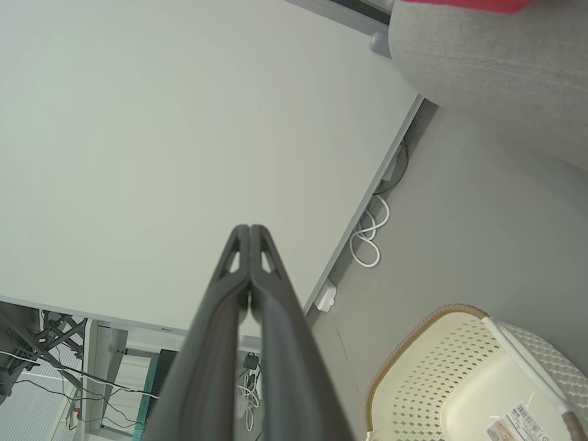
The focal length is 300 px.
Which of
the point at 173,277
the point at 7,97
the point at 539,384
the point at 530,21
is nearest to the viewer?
the point at 530,21

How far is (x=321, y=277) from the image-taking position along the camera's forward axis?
0.943m

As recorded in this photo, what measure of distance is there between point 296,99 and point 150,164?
14.54 inches

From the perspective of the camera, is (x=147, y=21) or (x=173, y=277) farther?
(x=173, y=277)

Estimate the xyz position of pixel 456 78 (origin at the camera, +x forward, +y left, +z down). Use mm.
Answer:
(292, -149, -132)

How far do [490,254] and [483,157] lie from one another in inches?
7.60

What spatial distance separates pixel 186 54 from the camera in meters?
0.577

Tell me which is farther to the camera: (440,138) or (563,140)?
(440,138)

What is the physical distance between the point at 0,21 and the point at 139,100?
0.289 metres

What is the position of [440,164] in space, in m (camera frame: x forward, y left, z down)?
(0.719, -0.329, -0.128)

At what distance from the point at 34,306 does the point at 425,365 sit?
41.02 inches

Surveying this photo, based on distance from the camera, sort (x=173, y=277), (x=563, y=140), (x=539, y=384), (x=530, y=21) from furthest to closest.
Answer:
1. (x=173, y=277)
2. (x=539, y=384)
3. (x=563, y=140)
4. (x=530, y=21)

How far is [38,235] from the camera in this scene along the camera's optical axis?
690 mm

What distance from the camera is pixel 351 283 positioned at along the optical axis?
3.046 feet

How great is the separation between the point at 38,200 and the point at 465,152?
3.243ft

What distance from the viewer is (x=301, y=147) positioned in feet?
2.380

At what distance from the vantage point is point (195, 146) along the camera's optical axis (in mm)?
671

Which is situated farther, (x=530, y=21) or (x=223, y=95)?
(x=223, y=95)

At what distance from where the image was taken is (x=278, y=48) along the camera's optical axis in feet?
2.005

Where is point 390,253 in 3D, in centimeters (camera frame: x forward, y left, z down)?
(80.0, -24.2, 8.5)

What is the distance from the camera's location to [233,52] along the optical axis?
0.596m

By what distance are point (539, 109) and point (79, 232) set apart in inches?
34.95

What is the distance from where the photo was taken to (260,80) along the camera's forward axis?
63.3 cm
